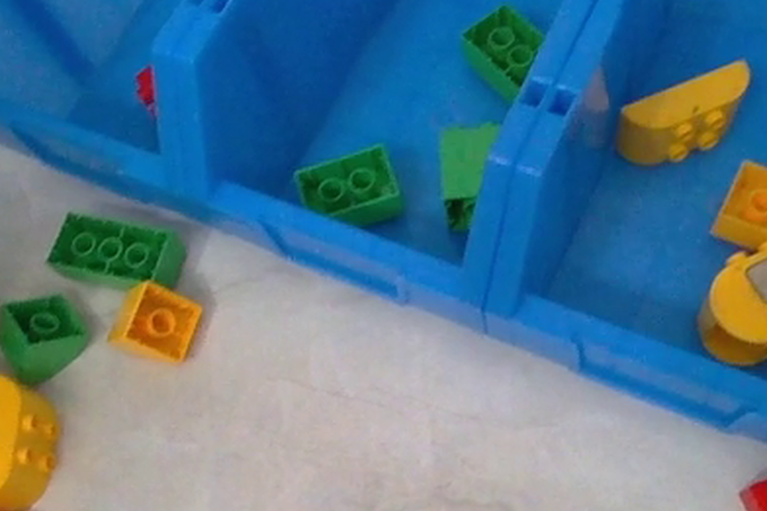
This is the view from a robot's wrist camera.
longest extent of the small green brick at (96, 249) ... 71 mm
